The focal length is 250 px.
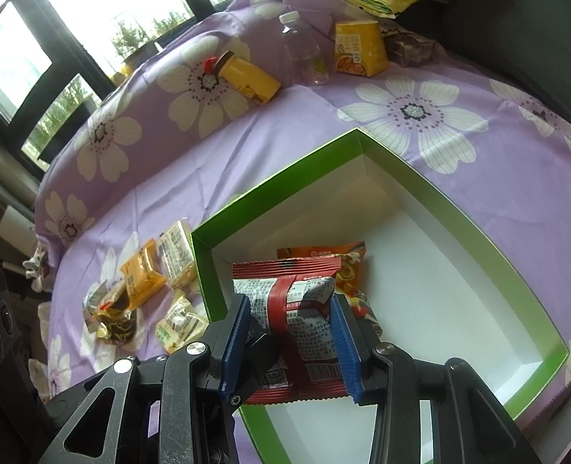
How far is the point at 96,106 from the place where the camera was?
0.919 metres

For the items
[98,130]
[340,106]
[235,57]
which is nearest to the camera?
[340,106]

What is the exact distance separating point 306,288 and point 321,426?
14.7 cm

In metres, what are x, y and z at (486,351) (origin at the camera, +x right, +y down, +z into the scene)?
(0.170, 0.101, 0.146)

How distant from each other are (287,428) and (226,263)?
192mm

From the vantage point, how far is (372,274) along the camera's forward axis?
227mm

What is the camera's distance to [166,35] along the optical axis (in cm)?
84.7

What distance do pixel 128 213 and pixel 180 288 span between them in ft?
0.961

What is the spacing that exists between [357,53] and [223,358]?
0.525 meters

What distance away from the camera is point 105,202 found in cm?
56.0

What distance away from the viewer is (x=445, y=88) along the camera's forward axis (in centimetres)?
33.1

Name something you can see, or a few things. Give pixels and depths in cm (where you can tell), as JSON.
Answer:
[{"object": "green box", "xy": [274, 184], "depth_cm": 24.6}, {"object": "orange packet", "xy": [331, 253]}, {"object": "red packet", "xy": [287, 279], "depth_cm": 13.2}]

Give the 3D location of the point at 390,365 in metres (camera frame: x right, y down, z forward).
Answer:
(0.034, 0.043, 0.068)

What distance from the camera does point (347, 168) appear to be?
0.877 ft

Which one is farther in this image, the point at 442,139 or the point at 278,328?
the point at 442,139

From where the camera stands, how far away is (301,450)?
15.9cm

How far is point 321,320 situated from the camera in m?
0.115

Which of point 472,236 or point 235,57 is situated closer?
point 472,236
